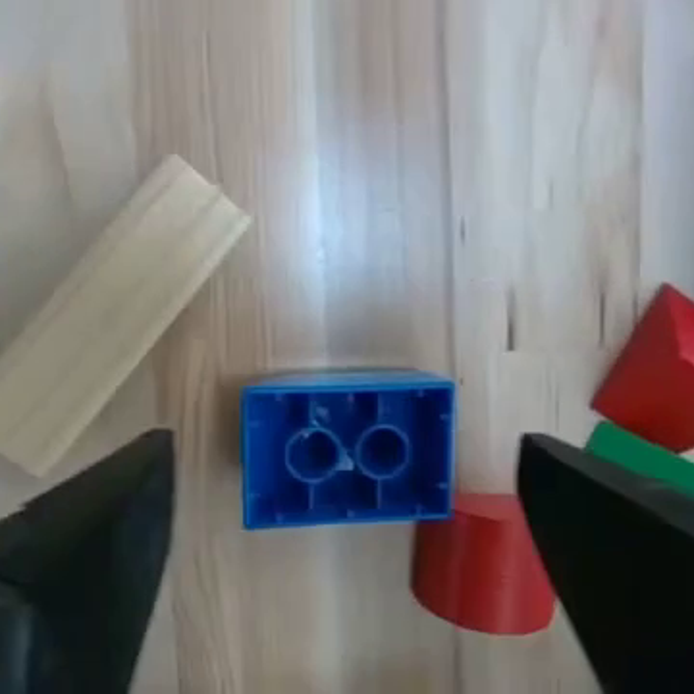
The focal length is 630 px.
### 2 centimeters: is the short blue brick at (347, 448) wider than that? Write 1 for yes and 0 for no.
1

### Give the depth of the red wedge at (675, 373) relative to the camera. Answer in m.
0.155 meters

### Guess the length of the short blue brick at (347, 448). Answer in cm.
4.7 centimeters

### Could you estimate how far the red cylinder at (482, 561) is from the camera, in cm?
15.1 centimeters

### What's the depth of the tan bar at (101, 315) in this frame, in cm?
13.7 centimeters

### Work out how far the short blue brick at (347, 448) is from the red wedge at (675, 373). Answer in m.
0.086 meters

